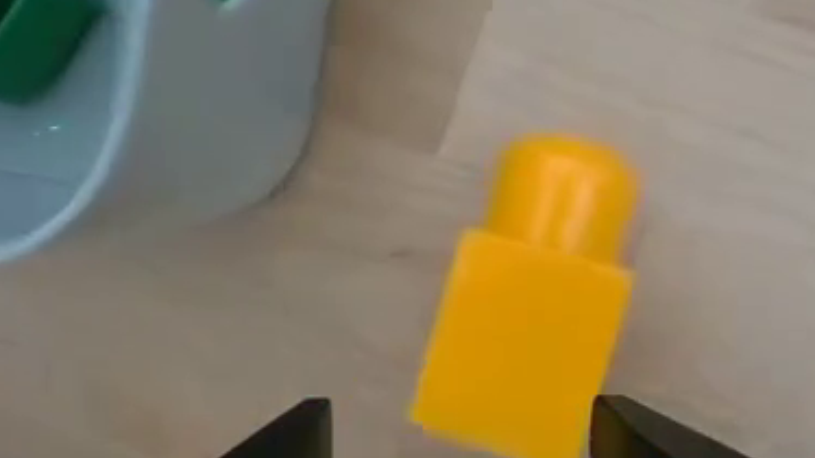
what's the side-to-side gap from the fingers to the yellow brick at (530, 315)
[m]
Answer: 0.014 m right
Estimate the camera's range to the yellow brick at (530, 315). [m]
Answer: 0.126 m
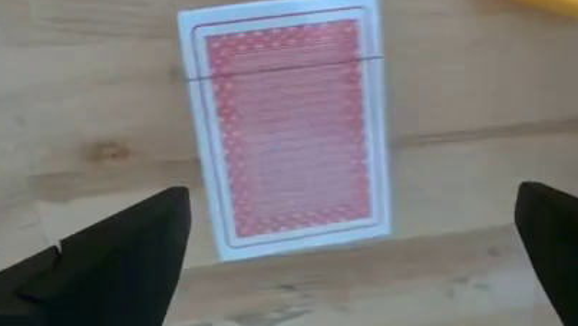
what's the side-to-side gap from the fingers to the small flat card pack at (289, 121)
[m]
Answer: 0.018 m left
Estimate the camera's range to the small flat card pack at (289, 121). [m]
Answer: 0.185 m
